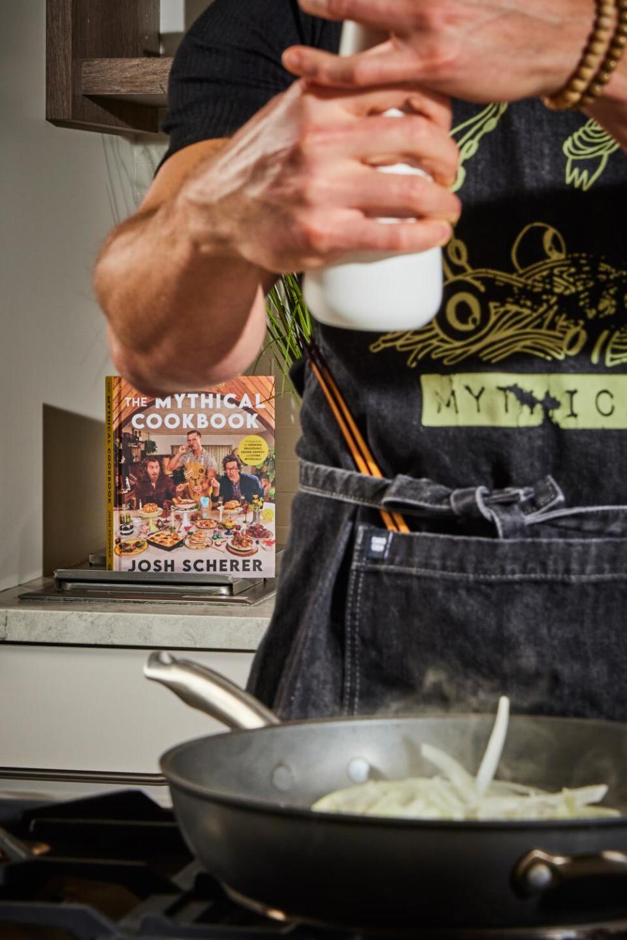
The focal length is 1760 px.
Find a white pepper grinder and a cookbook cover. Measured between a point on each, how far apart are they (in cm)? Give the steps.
White pepper grinder: pixel (385, 274), depth ≈ 100.0 cm
Cookbook cover: pixel (192, 479), depth ≈ 238.4 cm
Offset in the image plane ≈ 23.8 cm
Depth offset = 238.4 − 100.0 = 138.4 cm
Distance = √(offset in the image plane² + depth offset²) = √(23.8² + 138.4²) = 140.4 cm
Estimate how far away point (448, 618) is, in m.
1.22
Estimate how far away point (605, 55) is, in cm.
103.0
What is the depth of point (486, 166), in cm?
125.8
